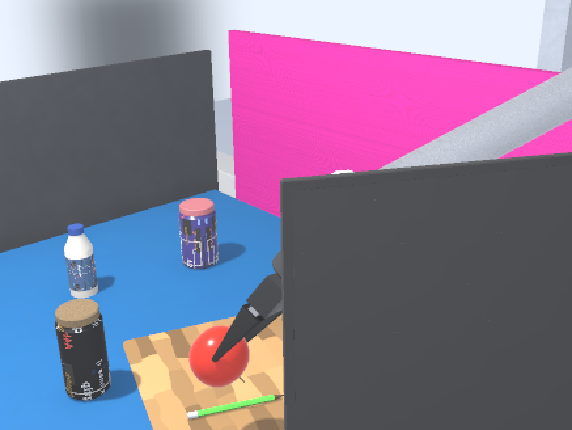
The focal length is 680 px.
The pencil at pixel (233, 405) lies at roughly 100 cm from the camera.
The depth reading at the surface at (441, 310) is 65 cm.
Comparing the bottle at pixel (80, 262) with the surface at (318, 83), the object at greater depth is the surface at (318, 83).
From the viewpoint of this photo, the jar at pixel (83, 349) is 98 cm away.
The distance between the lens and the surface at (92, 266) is 131 cm.
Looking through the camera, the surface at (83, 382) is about 100 cm away.
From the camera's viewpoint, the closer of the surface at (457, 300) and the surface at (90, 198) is the surface at (457, 300).
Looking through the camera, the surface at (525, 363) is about 70 cm away.
